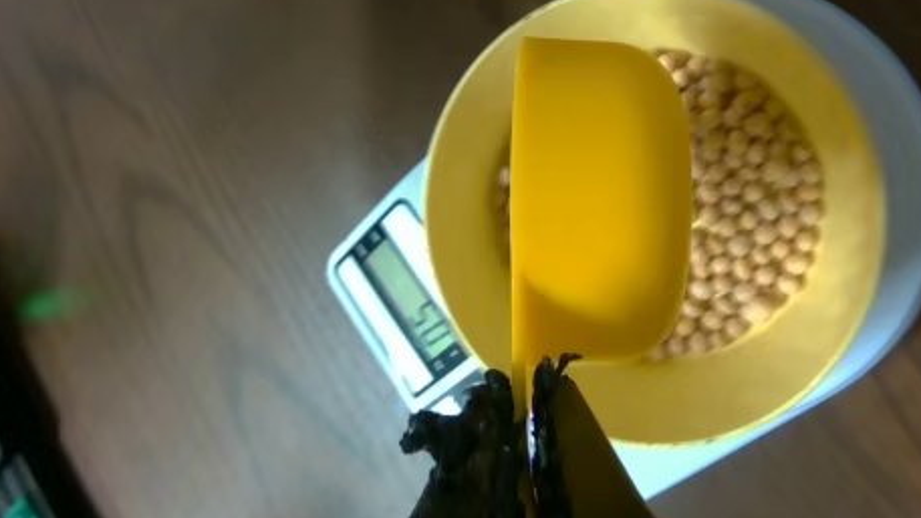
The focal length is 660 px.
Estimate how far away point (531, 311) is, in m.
0.105
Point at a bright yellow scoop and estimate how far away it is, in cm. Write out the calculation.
Location: (599, 115)
Edge pixels: (600, 43), (600, 359)
Size in the image = 359 - 43 = 316 px
Physical size ≈ 5.6 cm
Depth = focal length · physical size / size in the image = 660 · 5.6 / 316 = 11.7 cm
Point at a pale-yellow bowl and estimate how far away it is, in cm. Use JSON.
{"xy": [680, 400], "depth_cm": 18.3}
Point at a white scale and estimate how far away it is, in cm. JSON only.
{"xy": [379, 263], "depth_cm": 27.8}
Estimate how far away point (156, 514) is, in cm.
37.3
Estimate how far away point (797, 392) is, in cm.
15.1
